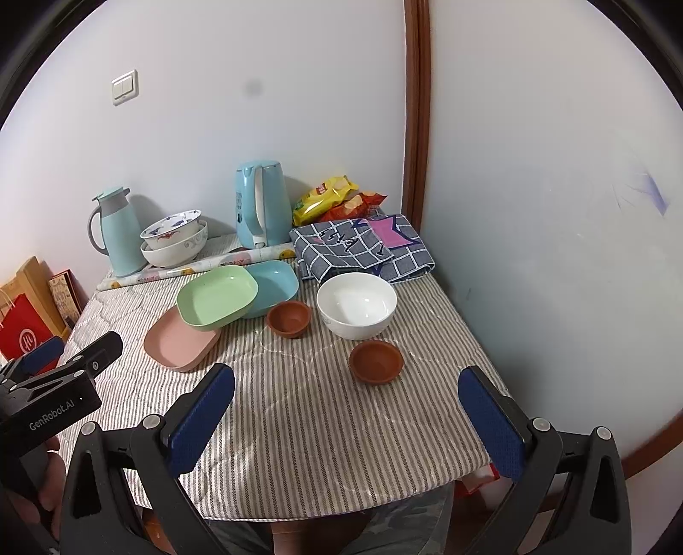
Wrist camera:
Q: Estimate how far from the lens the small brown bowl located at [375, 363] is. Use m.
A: 0.357 meters from the camera.
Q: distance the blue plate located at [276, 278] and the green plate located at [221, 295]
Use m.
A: 0.122 meters or so.
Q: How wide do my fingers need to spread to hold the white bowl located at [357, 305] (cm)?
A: About 12.0 centimeters, judging by the image.
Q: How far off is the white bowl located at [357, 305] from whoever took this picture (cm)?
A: 44.5 centimeters from the camera.
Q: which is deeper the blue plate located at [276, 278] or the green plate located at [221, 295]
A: The farther one is the blue plate.
